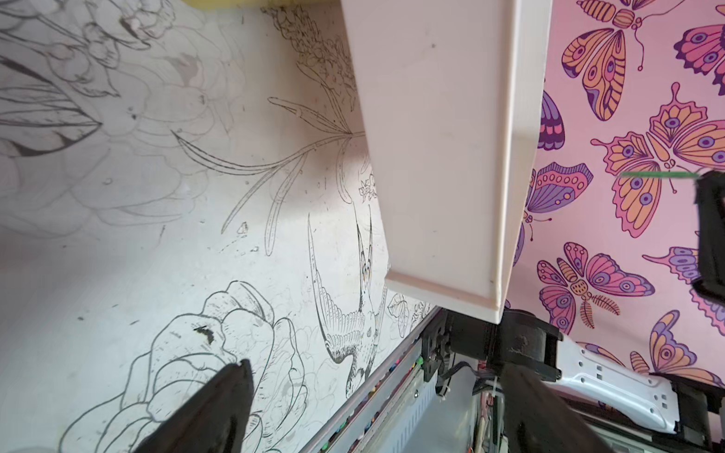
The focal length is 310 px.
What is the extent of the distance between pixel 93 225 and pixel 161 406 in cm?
7.9

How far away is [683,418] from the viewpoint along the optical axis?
0.417 meters

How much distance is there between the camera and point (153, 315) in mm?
137

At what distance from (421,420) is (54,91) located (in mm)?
476

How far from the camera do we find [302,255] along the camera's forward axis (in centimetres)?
20.6

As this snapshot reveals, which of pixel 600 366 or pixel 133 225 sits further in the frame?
pixel 600 366

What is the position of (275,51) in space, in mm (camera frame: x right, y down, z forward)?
(-48, -91, 170)

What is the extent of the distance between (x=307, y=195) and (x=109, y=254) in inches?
4.12

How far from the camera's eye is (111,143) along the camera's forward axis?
0.384ft

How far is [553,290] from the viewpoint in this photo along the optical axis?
0.675 metres

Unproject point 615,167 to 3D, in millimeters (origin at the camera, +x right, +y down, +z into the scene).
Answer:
(498, -109, 581)

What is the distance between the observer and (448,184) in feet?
0.376

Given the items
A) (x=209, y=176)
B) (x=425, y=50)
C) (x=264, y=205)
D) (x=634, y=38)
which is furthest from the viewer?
(x=634, y=38)

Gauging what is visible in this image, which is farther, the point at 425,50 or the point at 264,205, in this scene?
the point at 264,205

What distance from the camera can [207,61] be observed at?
14.1cm

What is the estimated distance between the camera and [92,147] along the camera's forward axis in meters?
0.113

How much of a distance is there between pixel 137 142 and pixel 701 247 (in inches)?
14.35

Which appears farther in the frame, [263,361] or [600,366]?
[600,366]

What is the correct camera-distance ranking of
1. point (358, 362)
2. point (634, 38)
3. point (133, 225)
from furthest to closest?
point (634, 38) > point (358, 362) > point (133, 225)

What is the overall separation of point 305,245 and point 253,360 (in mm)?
68

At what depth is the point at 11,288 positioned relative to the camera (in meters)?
0.102

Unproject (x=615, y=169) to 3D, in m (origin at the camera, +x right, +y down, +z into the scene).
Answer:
(0.498, -0.105, 0.581)

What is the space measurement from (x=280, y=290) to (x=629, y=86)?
717mm
